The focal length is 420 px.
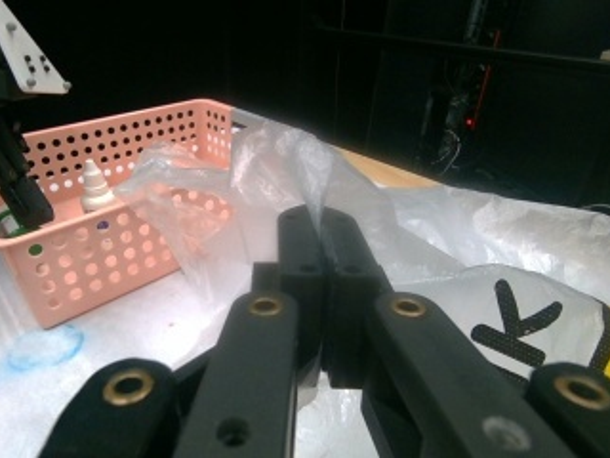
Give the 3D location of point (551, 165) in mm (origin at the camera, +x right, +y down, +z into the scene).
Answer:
(958, -249, 1665)

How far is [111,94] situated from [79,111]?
0.346 ft

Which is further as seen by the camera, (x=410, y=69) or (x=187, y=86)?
(x=410, y=69)

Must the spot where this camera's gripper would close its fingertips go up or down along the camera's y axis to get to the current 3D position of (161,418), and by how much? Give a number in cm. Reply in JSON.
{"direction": "down", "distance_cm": 1.8}

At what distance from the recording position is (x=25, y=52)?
27.5 cm

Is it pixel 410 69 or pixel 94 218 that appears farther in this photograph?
pixel 410 69

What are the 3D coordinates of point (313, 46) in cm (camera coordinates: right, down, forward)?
(2.7, -59.5, 135.5)

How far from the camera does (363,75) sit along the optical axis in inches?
62.70

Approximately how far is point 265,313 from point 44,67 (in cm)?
32.2

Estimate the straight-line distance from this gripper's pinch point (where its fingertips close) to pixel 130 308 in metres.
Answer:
0.25

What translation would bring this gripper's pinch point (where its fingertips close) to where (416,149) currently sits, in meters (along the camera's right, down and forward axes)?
(0.497, -0.363, 1.786)

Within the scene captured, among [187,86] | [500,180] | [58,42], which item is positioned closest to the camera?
[58,42]

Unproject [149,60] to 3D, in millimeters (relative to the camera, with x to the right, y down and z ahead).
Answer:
(-462, -502, 1202)

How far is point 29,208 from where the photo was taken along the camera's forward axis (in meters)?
0.32

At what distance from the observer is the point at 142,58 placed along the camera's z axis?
1181 mm

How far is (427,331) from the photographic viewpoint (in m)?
0.07

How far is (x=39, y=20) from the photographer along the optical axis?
3.106 feet

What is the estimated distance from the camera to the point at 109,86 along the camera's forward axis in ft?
3.73

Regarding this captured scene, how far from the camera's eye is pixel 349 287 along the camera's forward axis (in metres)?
0.08

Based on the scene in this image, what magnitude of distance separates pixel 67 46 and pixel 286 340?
4.015ft

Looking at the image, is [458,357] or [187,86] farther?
[187,86]

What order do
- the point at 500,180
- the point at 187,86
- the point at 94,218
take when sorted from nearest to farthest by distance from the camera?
the point at 94,218 < the point at 187,86 < the point at 500,180

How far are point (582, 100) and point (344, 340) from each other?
5.924 ft

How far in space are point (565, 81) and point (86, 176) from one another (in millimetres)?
1753

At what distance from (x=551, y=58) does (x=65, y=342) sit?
1.05 metres

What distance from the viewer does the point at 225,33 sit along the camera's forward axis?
135.3 centimetres

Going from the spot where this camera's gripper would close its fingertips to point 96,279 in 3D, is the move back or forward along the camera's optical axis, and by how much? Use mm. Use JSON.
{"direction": "forward", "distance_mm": 189}
